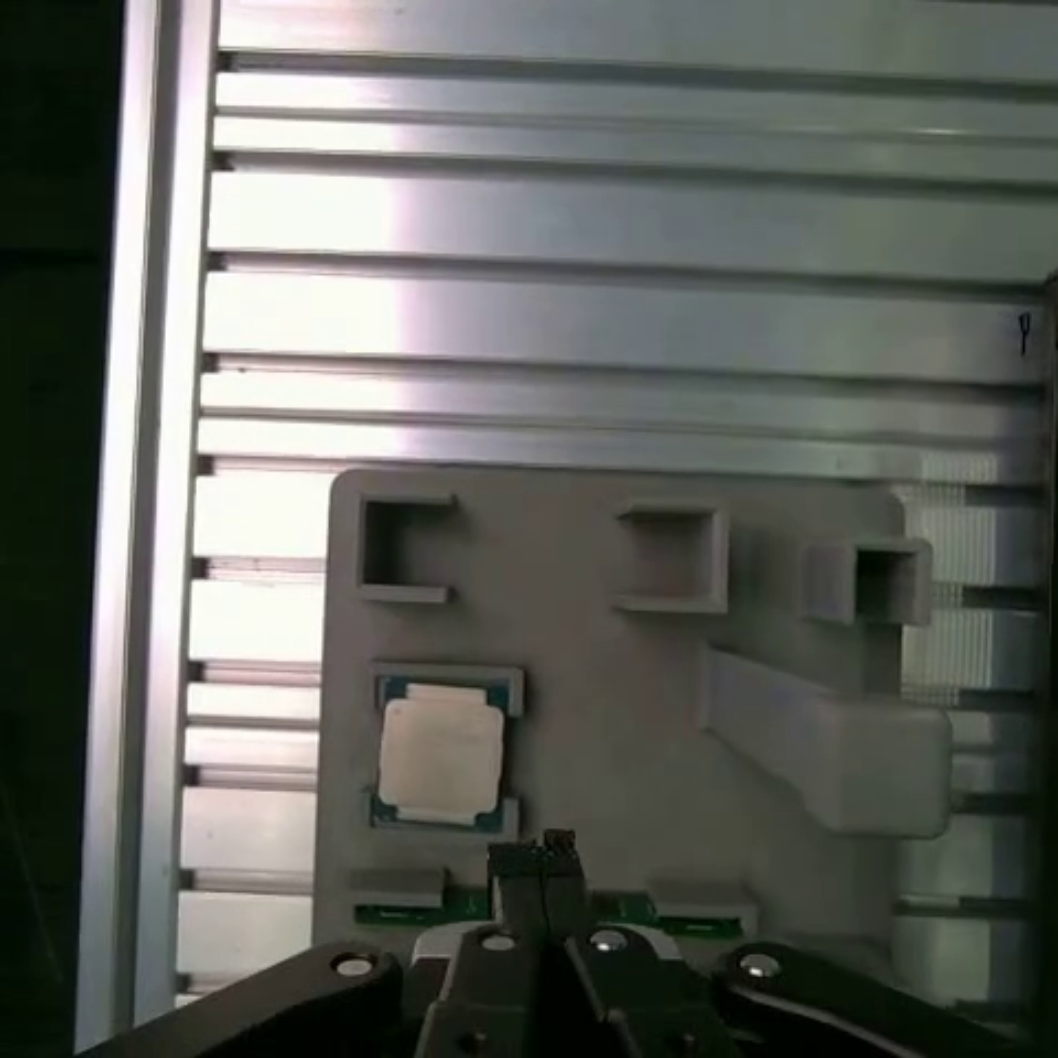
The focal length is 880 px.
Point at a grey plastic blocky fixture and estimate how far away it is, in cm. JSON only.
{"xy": [867, 759], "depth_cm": 18.9}
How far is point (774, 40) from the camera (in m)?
0.34
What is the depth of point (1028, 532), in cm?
33.7
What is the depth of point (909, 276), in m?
0.34
